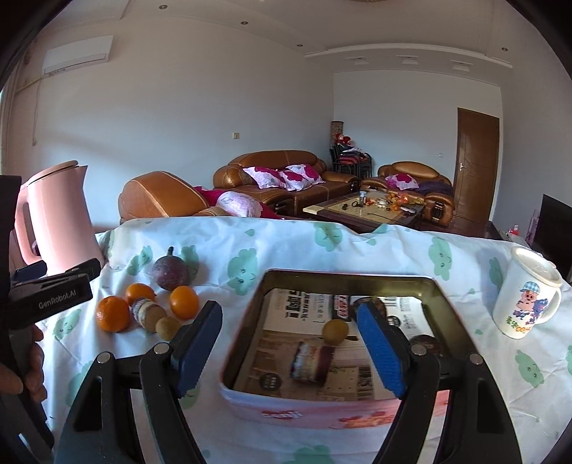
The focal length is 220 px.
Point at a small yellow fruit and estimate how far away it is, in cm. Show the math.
Location: (335, 331)
Endpoints: (321, 332), (349, 332)
Size in the image = 349 - 321 = 28 px
Real size ≈ 2.5 cm
Distance from the camera = focal length × real size / size in the image = 220 × 2.5 / 28 = 19.6 cm
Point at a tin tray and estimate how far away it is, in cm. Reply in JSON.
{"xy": [443, 303], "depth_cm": 18.5}
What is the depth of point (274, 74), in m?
2.661
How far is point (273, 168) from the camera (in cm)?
281.5
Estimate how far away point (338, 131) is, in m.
4.093
